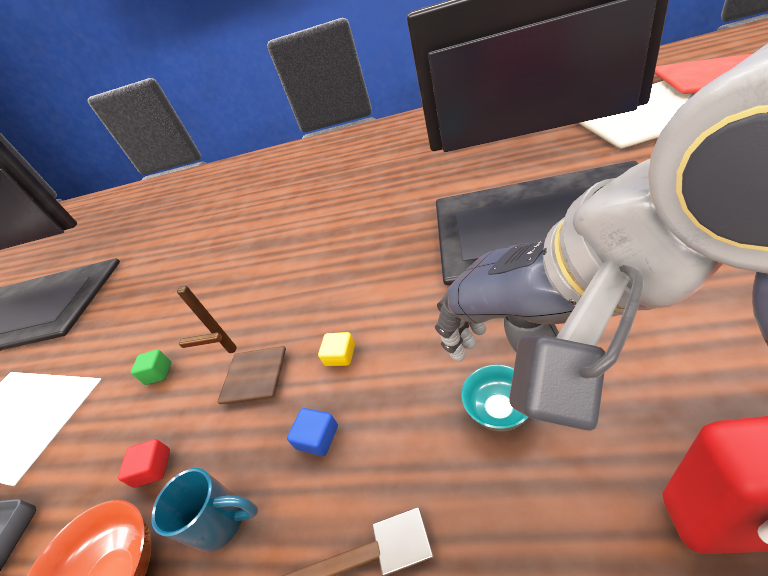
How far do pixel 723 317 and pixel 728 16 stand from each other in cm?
223.6

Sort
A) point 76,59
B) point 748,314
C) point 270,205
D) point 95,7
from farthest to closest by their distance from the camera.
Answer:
point 76,59 > point 95,7 > point 270,205 > point 748,314

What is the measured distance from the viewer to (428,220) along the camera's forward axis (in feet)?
2.843

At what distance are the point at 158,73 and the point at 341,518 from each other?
401.0 cm

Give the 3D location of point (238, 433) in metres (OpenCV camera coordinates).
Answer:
(-0.221, 0.221, 0.590)

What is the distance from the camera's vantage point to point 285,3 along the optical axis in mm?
2973

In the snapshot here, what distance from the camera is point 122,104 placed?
7.127ft

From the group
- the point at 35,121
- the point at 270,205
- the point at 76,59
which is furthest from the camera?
the point at 35,121

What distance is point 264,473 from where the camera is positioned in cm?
53.2

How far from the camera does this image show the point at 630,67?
0.654 m

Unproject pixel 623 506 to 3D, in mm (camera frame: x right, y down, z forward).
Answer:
(249, 227, 405)

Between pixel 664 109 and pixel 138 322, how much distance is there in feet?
4.279

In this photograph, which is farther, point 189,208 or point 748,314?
point 189,208

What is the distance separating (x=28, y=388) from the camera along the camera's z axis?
2.593 feet

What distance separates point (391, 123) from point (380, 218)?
0.581 meters

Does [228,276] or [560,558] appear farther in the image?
[228,276]

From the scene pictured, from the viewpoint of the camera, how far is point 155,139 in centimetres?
230.6

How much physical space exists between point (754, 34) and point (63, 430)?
1.959 meters

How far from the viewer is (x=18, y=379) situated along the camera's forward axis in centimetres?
82.1

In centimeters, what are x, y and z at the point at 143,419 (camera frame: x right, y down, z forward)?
(-40.7, 22.2, 65.8)

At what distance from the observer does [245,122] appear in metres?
3.590

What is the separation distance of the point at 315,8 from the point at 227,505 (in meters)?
3.518

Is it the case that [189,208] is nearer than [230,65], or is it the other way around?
[189,208]
